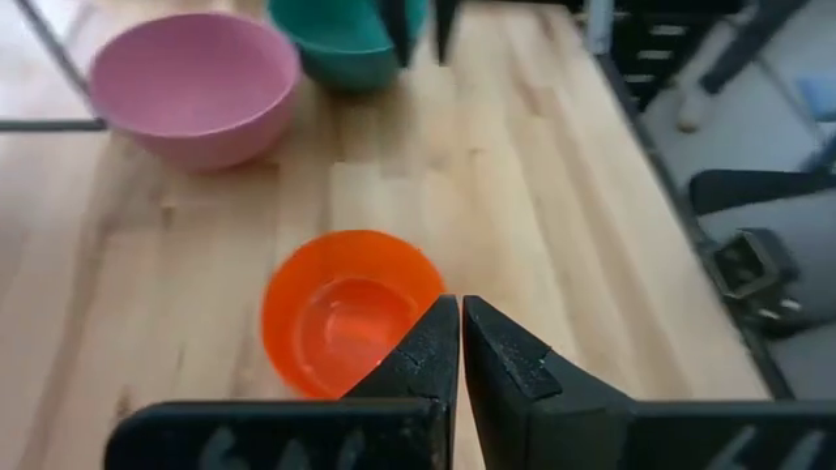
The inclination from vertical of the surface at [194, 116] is 59°.
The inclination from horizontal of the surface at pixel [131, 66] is 59°.
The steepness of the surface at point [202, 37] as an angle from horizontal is 59°.
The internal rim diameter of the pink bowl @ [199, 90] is 0.14m.
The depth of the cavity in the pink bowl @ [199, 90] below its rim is 0.06m.
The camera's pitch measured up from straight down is 33°.
